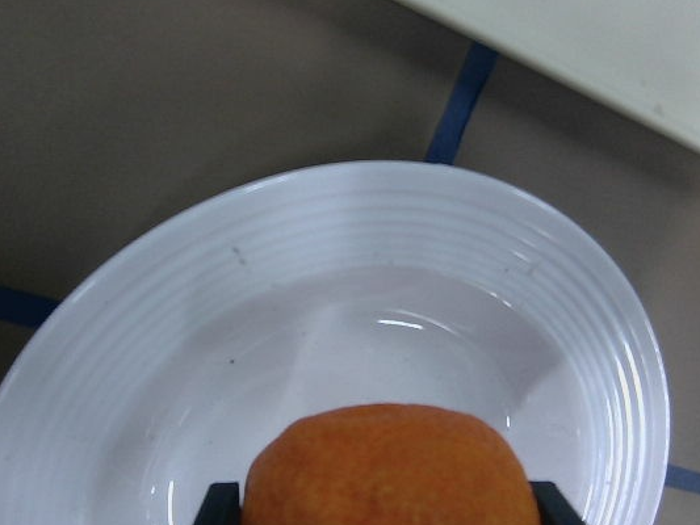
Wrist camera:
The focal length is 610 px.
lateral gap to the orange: left: 0.3 centimetres
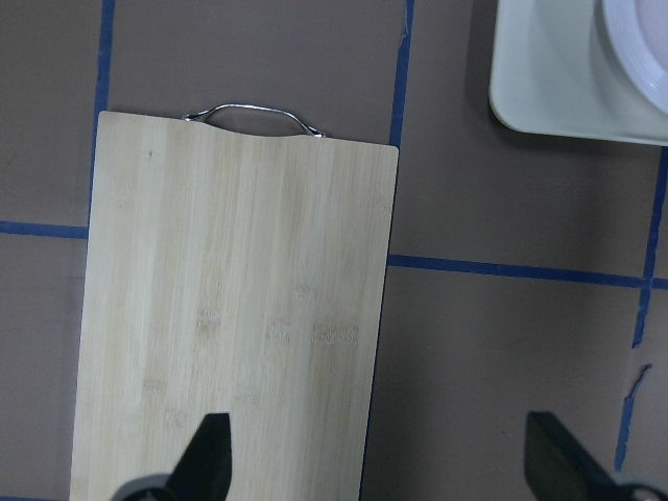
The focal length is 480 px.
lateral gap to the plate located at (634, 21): right: 24.1 centimetres
